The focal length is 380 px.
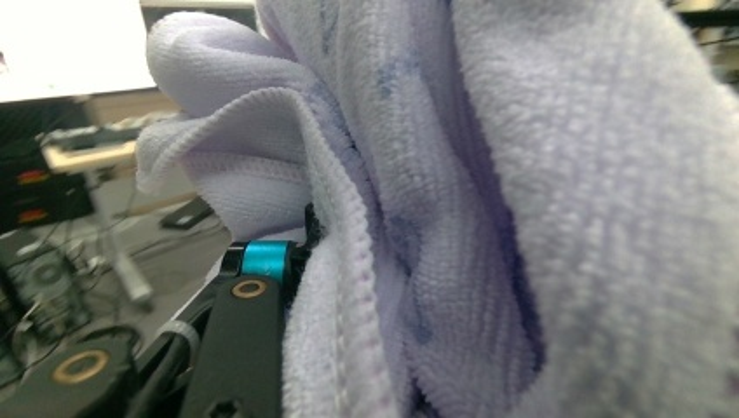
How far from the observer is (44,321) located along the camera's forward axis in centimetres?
129.6

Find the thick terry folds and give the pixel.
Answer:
(487,209)

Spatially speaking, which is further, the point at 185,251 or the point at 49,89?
the point at 185,251

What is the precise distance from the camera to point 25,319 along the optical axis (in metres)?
1.240

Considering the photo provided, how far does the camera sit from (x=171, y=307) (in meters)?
1.504

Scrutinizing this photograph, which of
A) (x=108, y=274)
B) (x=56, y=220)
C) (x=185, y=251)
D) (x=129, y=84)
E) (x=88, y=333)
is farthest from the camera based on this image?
(x=56, y=220)

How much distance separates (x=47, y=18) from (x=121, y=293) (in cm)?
107.4

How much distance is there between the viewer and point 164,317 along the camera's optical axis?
56.91 inches

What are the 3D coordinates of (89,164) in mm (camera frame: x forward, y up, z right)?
(1198, 142, -894)

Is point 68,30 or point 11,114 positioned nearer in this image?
point 68,30

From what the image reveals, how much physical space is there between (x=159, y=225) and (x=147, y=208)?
0.244 m

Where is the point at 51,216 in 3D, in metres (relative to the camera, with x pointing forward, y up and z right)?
(2.061, -0.043, -1.750)

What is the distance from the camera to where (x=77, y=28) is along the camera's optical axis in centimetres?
140.2

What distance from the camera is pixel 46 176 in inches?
78.80

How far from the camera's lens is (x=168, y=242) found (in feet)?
6.510

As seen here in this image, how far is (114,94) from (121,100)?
0.170 m

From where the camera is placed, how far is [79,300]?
4.556 feet

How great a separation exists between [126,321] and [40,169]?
3.858 feet
